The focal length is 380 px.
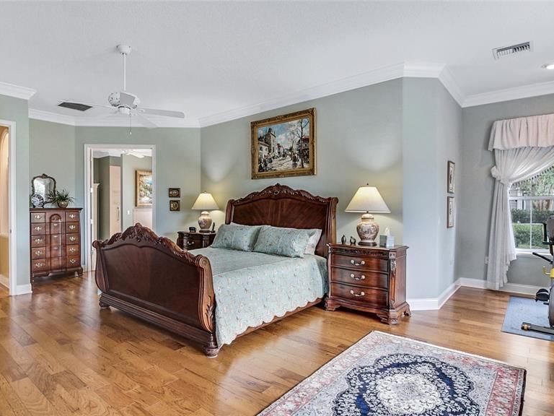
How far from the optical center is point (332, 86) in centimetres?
495

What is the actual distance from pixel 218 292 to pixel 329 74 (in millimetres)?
2957

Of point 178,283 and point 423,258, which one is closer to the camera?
point 178,283

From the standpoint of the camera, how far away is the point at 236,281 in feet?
11.1

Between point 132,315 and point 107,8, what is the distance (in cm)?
299

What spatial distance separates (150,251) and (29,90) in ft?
10.4

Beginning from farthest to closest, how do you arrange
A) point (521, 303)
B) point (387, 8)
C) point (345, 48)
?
point (521, 303) → point (345, 48) → point (387, 8)

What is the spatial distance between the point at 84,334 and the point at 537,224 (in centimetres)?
577

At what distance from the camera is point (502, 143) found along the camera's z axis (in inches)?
212

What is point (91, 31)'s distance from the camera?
11.1 feet

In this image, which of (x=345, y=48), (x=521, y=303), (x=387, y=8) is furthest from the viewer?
(x=521, y=303)

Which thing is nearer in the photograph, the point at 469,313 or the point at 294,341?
the point at 294,341

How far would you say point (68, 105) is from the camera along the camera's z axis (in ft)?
13.1

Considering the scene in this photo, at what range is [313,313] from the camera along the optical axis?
435 centimetres

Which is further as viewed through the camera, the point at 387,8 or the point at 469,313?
the point at 469,313

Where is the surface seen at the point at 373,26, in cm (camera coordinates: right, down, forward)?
(86, -163, 348)

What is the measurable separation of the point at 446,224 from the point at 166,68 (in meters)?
3.89

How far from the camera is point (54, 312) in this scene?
13.7 ft

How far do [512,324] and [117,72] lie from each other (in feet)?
16.9

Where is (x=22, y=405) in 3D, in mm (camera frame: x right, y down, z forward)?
(-1625, 1258, 2328)

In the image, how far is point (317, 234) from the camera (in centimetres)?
480

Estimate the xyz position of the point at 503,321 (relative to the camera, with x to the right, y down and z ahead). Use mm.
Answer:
(2370, 1190, 4172)

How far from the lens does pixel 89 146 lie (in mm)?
6388
